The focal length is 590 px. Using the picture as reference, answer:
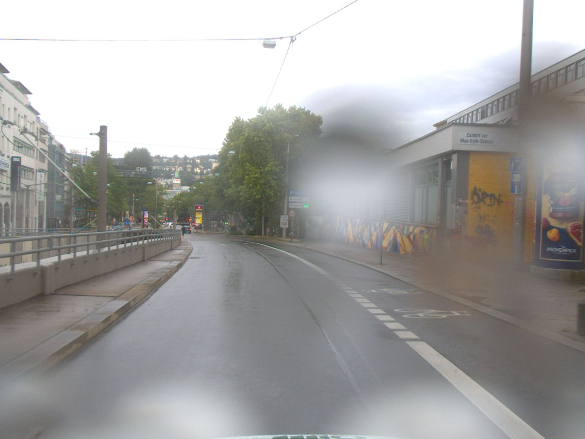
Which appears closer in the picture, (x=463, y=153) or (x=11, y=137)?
(x=463, y=153)

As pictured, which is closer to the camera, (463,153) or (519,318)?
(519,318)

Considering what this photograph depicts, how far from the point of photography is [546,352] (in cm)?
701

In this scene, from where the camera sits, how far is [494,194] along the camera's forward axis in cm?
2033

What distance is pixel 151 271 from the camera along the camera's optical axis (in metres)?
16.2

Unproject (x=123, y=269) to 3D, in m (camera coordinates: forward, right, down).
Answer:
(16.51, -4.74, 1.33)

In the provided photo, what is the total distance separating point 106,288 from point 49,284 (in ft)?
6.18

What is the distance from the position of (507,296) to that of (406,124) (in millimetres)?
9379

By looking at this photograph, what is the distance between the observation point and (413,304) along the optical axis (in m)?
11.0

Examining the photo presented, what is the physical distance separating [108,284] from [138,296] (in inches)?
87.7

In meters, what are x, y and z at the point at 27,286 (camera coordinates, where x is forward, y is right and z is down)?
(9.31, -4.19, 1.02)

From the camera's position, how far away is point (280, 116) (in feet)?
197

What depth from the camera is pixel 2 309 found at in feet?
27.9

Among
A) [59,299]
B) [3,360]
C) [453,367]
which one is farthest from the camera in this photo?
[59,299]

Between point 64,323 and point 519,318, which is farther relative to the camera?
point 519,318

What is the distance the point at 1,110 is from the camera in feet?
201

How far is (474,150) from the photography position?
66.3 feet

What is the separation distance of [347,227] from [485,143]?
2995 cm

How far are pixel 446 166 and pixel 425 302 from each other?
11993 mm

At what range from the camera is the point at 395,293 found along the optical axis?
12.8 meters

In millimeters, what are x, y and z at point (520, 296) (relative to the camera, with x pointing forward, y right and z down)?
(12152, 4686, 1509)

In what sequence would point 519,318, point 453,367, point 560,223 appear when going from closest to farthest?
1. point 453,367
2. point 519,318
3. point 560,223

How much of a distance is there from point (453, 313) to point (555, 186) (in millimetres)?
7727
